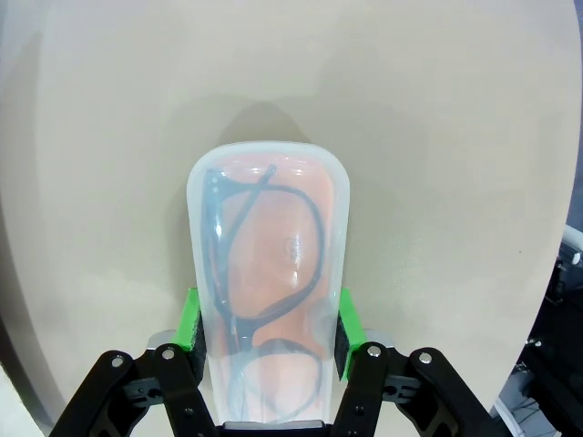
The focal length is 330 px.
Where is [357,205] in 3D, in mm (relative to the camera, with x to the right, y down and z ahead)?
(31, -9, 153)

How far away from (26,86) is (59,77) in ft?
0.078

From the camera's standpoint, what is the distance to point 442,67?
13.4cm

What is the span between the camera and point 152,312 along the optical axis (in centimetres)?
16.3

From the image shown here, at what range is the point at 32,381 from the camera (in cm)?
17.7

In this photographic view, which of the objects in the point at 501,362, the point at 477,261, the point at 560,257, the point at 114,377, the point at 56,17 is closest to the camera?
the point at 114,377

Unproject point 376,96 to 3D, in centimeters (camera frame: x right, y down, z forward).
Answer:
(3.8, -5.8, 13.8)

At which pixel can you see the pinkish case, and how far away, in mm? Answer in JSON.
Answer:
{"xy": [269, 228], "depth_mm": 124}

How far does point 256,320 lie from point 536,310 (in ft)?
0.654

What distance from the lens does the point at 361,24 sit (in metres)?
0.127

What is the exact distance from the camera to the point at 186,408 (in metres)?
0.076

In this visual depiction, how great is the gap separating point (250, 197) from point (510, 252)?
6.19 inches

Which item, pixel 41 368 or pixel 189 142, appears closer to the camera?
pixel 189 142

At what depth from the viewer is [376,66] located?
0.133 m

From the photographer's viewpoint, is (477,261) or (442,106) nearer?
(442,106)

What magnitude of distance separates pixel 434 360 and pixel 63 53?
20.5 cm

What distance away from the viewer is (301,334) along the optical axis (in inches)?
5.28

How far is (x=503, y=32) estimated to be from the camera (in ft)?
0.422
